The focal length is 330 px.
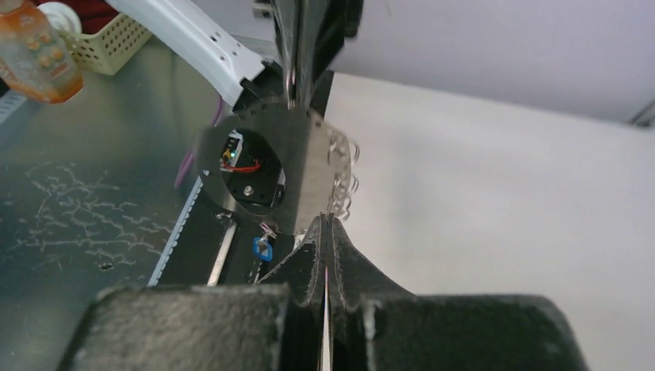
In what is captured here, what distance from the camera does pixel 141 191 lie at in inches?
18.85

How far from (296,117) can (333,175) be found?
0.047m

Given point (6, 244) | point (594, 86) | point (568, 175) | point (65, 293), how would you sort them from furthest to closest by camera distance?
point (594, 86), point (568, 175), point (6, 244), point (65, 293)

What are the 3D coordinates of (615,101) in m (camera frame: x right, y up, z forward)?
(0.621, 0.183, 0.716)

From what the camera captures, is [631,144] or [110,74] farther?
[631,144]

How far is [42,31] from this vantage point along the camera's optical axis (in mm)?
485

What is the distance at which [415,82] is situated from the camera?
0.755 meters

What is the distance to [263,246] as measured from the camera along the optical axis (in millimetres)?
450

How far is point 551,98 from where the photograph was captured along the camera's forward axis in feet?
2.410

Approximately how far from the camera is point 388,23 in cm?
66.0

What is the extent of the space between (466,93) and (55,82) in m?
0.785

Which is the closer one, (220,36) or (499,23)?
(220,36)

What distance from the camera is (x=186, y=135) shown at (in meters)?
0.549

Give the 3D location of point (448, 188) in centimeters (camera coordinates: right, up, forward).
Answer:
(19.3, -0.4, 54.4)

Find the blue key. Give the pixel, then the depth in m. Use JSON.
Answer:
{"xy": [263, 248], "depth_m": 0.449}

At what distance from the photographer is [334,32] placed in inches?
8.67

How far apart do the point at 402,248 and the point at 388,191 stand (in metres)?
0.098

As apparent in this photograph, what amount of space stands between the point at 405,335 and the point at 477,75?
2.607 feet
